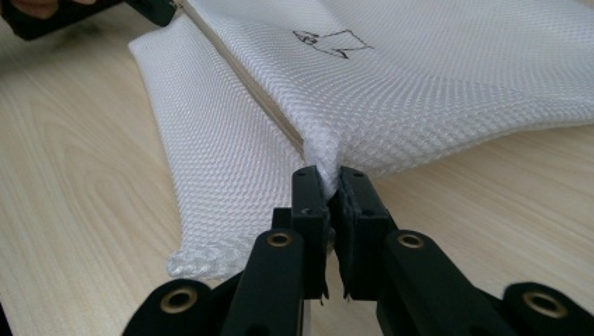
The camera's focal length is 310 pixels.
Operator: Which one's nearer, the spot at pixel (76, 27) or the spot at pixel (420, 150)?
[a] the spot at pixel (76, 27) [b] the spot at pixel (420, 150)
Robot: [b]
Operator: Determine the additional camera distance of the spot at pixel (475, 179) over the spot at pixel (558, 244).
[a] 11.5 centimetres [b] 2.7 centimetres [c] 24.0 centimetres [d] 5.5 centimetres
Robot: [b]
Operator: Tell me the distance from the camera to the spot at pixel (537, 209).
[a] 7.8 centimetres [b] 15.6 centimetres
Robot: [b]
